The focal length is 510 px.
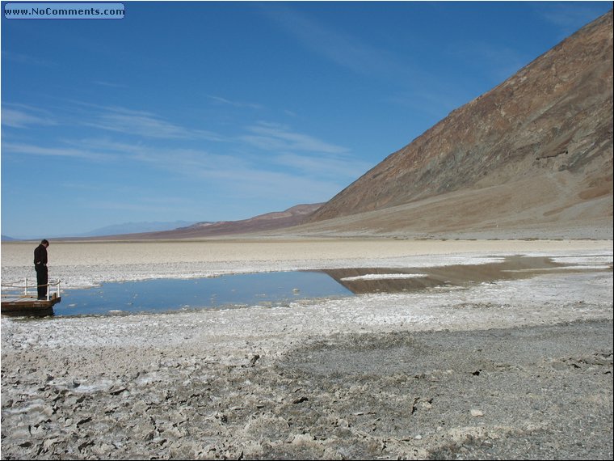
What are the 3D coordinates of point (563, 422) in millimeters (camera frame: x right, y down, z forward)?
(2100, 1571, 4137)

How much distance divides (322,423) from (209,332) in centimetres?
478

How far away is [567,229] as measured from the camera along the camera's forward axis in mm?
52812

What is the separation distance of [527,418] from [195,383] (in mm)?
3648

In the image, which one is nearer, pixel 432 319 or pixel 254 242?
pixel 432 319

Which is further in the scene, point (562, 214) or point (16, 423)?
point (562, 214)

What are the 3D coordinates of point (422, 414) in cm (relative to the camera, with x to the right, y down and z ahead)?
(109, 175, 480)

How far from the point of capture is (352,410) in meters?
5.05

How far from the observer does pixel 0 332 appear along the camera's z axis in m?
8.73

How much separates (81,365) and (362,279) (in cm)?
1259

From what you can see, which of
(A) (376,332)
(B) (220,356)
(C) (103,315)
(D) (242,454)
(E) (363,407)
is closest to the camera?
(D) (242,454)

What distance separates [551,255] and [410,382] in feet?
80.2

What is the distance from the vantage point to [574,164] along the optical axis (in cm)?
5859

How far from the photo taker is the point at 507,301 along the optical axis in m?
11.6

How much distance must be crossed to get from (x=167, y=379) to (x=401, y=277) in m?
13.3

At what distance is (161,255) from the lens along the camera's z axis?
3778 centimetres

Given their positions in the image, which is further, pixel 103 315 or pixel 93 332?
pixel 103 315

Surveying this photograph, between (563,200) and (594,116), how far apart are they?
6146 centimetres

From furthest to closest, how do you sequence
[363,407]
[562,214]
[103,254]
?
[562,214], [103,254], [363,407]

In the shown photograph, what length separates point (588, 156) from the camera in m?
14.2

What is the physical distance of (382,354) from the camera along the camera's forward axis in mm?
7164

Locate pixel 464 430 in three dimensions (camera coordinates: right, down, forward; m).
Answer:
(1.34, 1.70, 4.30)

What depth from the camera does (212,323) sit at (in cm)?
1011
